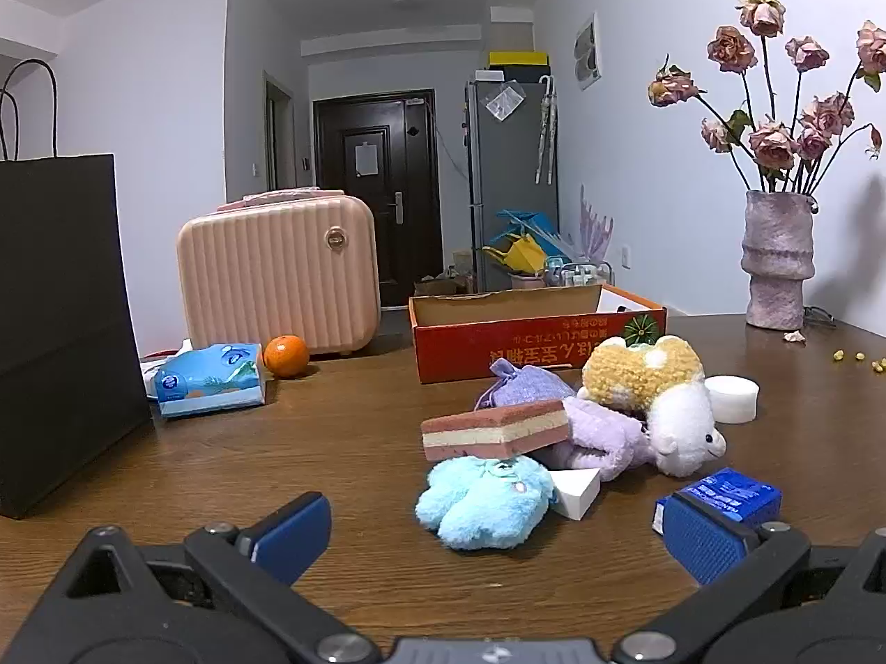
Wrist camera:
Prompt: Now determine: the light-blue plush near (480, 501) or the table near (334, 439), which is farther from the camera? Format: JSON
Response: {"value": "table"}

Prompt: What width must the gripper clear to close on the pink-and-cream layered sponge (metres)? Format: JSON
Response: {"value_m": 0.034}

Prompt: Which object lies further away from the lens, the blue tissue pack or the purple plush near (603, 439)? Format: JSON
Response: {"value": "purple plush"}

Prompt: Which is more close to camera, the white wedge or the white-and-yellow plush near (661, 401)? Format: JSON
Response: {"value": "white wedge"}

